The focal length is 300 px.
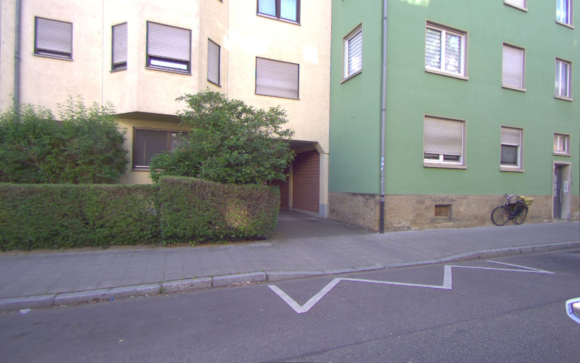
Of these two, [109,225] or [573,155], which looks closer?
[109,225]

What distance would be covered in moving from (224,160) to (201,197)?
0.98 metres

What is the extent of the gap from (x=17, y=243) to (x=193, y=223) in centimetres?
323

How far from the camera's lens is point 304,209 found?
13.2m

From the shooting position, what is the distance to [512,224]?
35.4 feet

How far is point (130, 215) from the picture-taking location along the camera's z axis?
6327 mm

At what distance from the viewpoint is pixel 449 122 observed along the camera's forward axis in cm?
1025

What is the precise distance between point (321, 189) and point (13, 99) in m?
9.73

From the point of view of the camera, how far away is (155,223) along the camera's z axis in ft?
22.2

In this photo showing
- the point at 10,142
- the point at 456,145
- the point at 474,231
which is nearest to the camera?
the point at 10,142

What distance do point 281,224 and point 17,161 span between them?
6.79m

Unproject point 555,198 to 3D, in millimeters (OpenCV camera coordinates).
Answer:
(11465, 632, 12953)

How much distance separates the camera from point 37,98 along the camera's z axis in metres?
8.22

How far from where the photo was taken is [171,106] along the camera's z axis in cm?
863

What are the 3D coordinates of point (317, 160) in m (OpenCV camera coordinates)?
(1.02, -0.91, 12.17)

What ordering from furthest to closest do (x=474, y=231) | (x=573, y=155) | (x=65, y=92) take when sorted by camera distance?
(x=573, y=155), (x=474, y=231), (x=65, y=92)

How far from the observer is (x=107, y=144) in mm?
7459

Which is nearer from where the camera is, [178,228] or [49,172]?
[178,228]

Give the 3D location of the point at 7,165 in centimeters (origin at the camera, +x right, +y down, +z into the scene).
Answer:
(-608, -38, 634)

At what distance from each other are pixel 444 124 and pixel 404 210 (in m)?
3.30

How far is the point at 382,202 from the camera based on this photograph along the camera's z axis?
29.8ft

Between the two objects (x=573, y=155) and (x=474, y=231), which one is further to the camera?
(x=573, y=155)

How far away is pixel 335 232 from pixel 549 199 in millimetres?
10675
